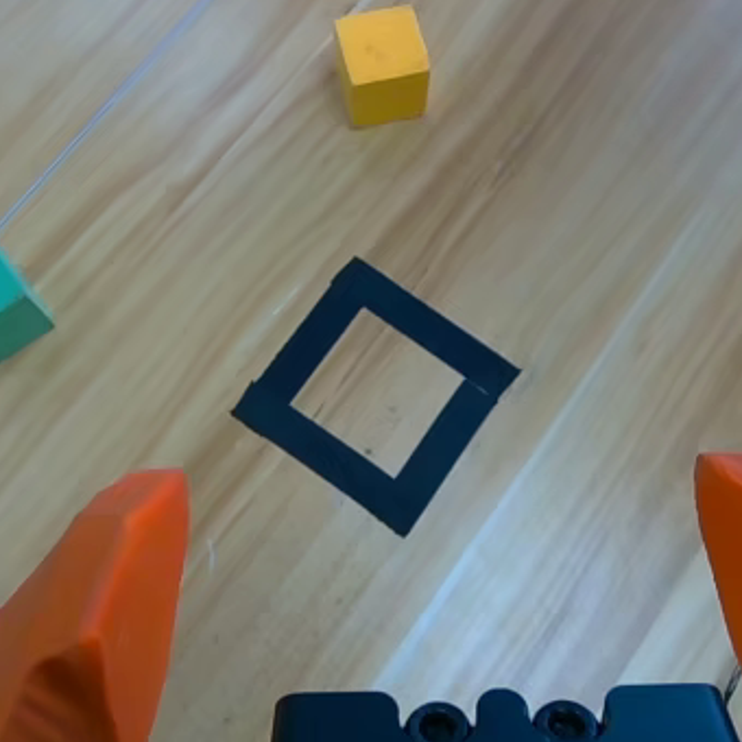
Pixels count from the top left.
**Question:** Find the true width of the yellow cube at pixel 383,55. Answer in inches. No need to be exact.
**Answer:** 2

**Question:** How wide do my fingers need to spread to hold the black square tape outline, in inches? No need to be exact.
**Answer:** 4

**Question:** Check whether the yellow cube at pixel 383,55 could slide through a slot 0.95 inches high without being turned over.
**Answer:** No

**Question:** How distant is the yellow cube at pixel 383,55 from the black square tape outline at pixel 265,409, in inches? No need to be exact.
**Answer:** 7

